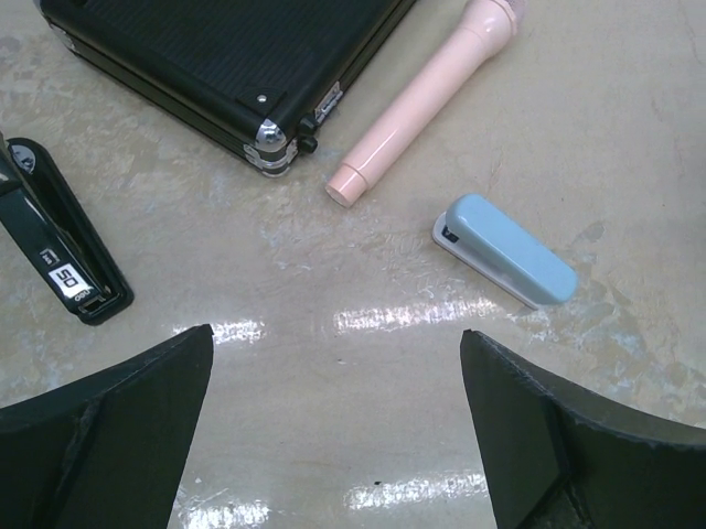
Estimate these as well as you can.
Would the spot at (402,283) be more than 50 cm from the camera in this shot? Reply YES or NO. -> NO
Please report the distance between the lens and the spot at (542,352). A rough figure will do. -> Somewhere near 32 cm.
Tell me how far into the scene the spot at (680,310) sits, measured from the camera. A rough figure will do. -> Its depth is about 34 cm.
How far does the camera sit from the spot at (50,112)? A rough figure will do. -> 33 cm from the camera.
